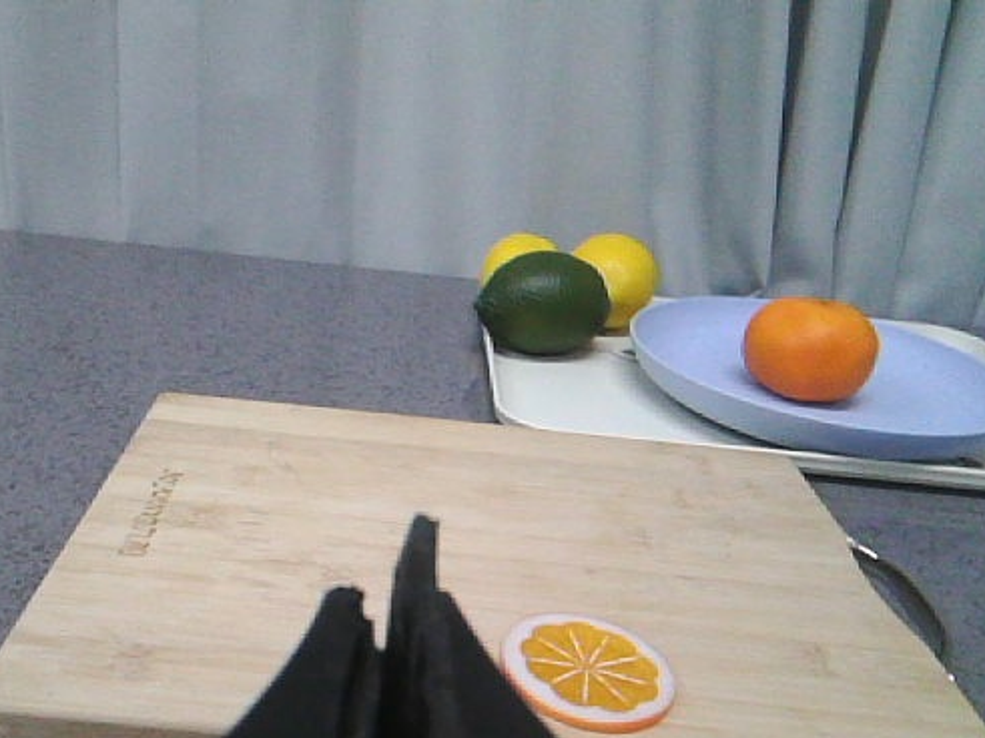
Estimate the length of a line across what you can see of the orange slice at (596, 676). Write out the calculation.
Physical size ≈ 5.7 cm
Edge pixels: (504, 639), (668, 705)
Size in the image = √((668 − 504)² + (705 − 639)²) = 177 px
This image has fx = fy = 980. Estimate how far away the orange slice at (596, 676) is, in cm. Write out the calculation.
Depth = focal length × physical size / size in the image = 980 × 5.7 / 177 = 31.6 cm
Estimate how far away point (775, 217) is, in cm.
78.6
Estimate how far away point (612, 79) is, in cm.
74.2
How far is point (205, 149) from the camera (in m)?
0.77
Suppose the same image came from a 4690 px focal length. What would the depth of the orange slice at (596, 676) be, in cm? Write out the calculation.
Depth = focal length × physical size / size in the image = 4690 × 5.7 / 177 = 151.0 cm
